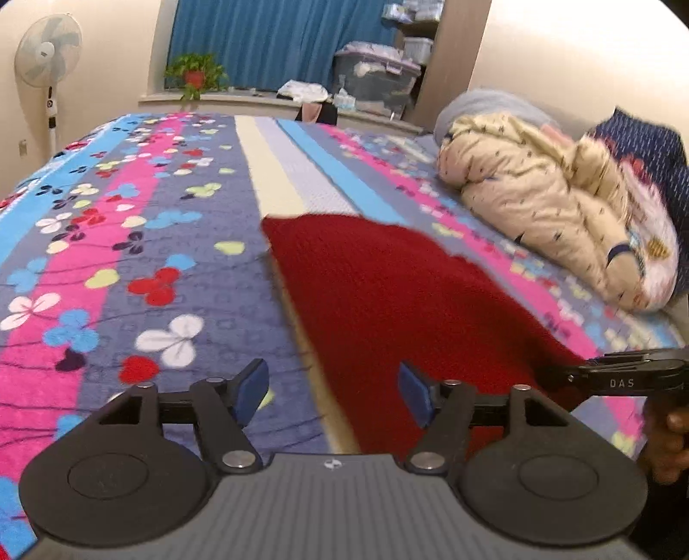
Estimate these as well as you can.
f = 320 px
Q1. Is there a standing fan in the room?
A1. Yes, a white standing fan is in the corner on the left.

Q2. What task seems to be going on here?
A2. Handling or folding a red cloth

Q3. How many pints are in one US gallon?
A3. There are 8 pints in one US gallon.

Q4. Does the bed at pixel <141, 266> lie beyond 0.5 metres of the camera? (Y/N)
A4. N

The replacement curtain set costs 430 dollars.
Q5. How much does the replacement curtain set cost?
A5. 430 dollars

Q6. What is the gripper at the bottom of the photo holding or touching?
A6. Its jaws are open and it doesn't appear to be holding anything.

